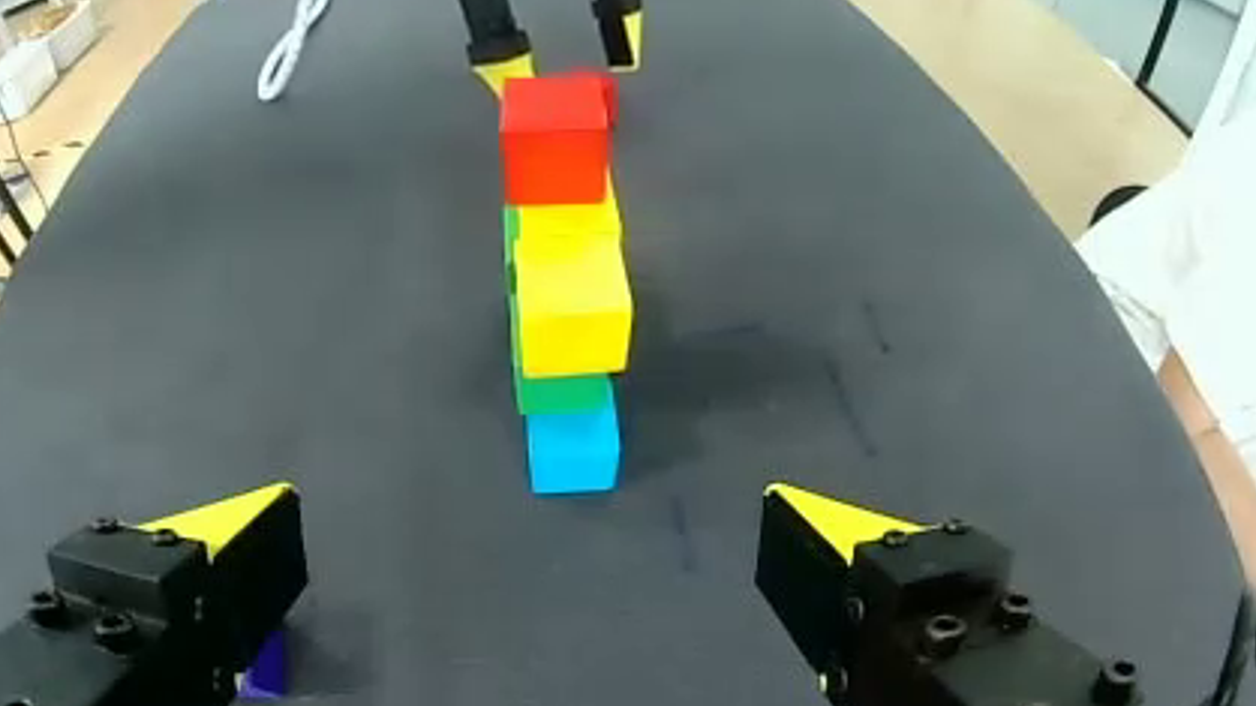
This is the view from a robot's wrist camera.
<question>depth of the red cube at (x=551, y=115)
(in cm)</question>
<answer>Around 18.0 centimetres</answer>
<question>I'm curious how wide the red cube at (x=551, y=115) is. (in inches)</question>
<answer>Around 1.2 inches</answer>
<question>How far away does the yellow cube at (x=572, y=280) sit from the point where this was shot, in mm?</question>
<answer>Around 175 millimetres</answer>
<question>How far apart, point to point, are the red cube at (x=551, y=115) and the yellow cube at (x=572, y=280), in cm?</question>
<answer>Around 4.8 centimetres</answer>
